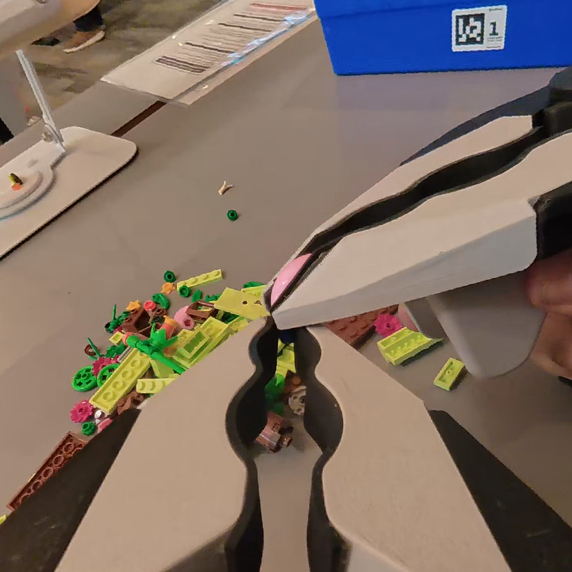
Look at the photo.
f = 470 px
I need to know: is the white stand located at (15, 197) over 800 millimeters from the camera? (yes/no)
No

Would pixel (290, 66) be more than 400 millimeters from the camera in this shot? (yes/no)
Yes

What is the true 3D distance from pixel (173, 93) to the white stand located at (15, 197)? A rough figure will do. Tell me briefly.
The distance is about 212 millimeters.

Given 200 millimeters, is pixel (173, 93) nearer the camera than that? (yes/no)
No

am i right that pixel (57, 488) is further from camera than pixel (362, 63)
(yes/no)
No

